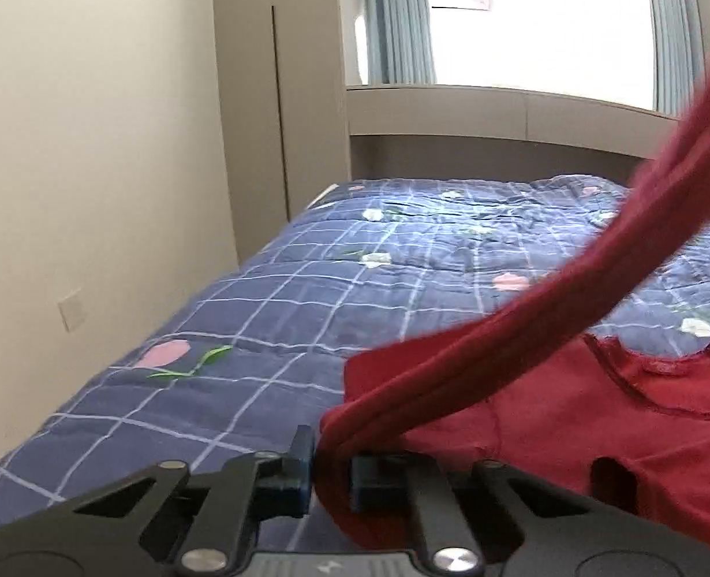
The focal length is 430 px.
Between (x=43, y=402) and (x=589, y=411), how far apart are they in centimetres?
115.9

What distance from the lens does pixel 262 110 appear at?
1.642 m

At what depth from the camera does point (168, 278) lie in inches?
55.41

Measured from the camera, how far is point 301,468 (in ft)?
0.326

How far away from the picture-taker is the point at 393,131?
1.605 meters

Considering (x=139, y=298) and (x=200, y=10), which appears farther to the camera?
(x=200, y=10)

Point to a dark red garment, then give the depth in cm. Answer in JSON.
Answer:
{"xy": [672, 440], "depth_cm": 19.5}

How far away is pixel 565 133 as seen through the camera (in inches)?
57.00

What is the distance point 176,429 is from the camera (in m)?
0.230

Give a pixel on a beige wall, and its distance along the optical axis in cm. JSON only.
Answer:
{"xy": [37, 163], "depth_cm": 83.2}

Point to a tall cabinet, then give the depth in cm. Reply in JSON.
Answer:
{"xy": [280, 82], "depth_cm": 158.8}

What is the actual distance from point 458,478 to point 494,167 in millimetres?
1801

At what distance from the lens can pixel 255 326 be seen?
36.6cm

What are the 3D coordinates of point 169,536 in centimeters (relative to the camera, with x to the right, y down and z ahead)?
(-3.5, 4.6, 6.5)

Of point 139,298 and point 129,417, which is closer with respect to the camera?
point 129,417

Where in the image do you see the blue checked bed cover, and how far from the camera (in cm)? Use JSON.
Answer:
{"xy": [268, 308], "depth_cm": 40.0}

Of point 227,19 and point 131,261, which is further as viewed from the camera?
point 227,19

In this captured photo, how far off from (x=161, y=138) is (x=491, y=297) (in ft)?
4.353

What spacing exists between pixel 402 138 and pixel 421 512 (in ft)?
6.109

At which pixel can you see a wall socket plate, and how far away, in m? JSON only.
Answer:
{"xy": [73, 309], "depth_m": 0.984}

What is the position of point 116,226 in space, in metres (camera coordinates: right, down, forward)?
(-0.715, -0.203, 1.145)

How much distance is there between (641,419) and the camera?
21.9 cm
